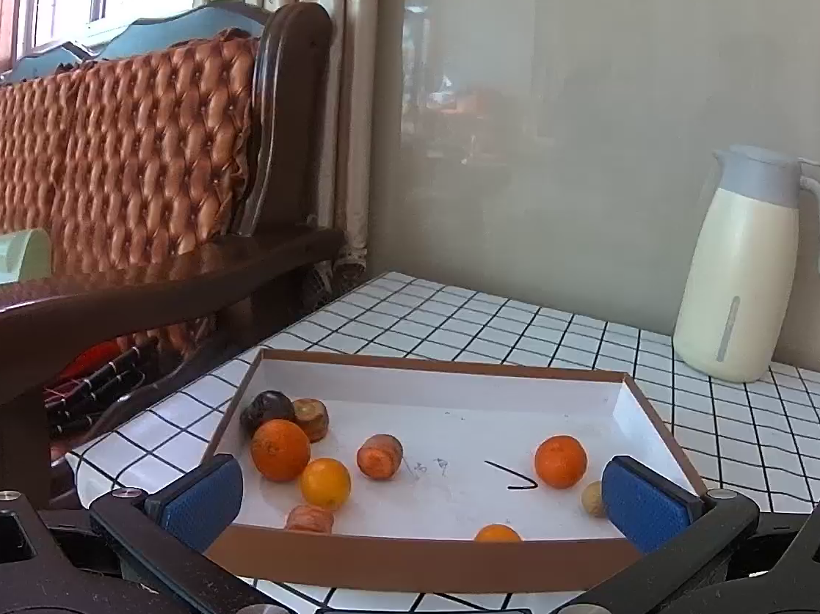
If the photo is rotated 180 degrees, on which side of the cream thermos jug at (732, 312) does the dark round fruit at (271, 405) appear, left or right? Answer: Right.
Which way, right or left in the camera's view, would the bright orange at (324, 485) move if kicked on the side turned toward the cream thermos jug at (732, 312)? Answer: Left.
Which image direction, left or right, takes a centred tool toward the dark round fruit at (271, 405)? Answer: Left.
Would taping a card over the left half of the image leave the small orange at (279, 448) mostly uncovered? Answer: No.
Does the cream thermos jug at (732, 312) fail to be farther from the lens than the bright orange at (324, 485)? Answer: No.
